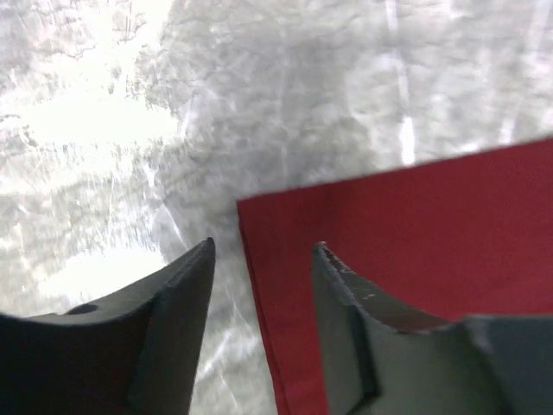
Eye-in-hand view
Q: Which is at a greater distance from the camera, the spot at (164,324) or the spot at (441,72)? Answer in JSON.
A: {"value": "spot at (441,72)"}
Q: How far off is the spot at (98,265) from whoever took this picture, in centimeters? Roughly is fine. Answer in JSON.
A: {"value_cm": 16}
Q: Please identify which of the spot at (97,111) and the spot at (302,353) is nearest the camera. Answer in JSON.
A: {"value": "spot at (97,111)"}
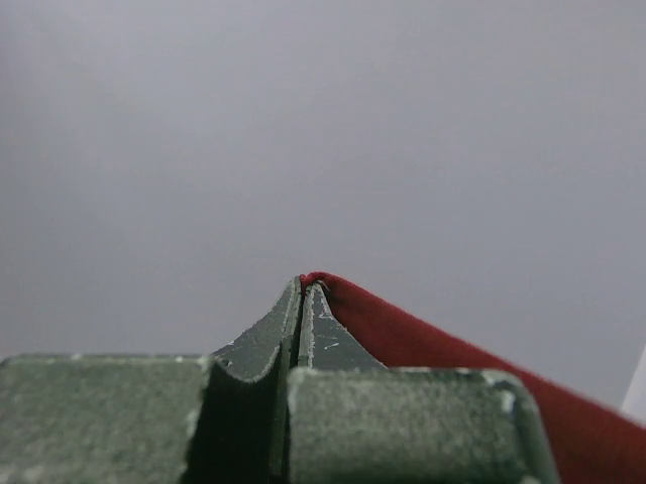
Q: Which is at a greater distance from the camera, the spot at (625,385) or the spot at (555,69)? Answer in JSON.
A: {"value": "spot at (625,385)"}
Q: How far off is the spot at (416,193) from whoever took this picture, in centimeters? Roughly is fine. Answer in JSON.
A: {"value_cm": 57}
